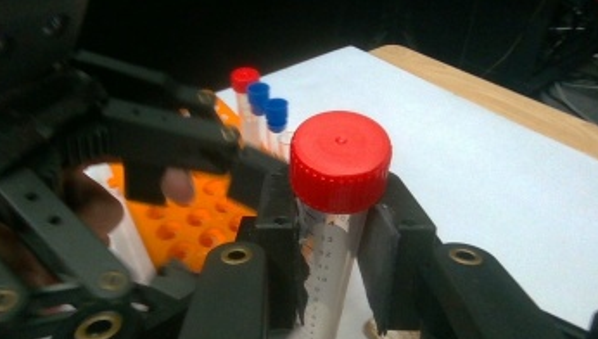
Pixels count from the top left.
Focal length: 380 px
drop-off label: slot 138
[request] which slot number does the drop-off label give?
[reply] the label says slot 138.
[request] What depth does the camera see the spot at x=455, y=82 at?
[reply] about 53.7 centimeters
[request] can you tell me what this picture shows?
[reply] a black gripper is holding a clear plastic tube with a red cap, with an orange rack and more capped tubes behind it on a white surface.
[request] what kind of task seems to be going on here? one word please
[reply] gripping
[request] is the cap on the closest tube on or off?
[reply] it's on
